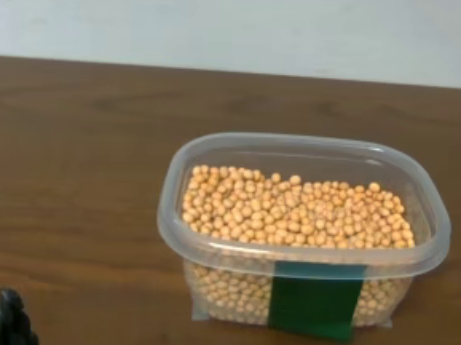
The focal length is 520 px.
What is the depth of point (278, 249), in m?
0.26
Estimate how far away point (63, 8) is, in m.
0.56
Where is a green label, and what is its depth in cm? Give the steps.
Position in the image: (313, 304)
Edge pixels: (271, 289), (356, 304)
Apparent span = √((356 - 271)² + (304 - 289)²) = 86 px
Actual span ≈ 4.7 cm
Depth = focal length × actual span / apparent span = 520 × 4.7 / 86 = 28.4 cm
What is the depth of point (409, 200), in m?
0.32
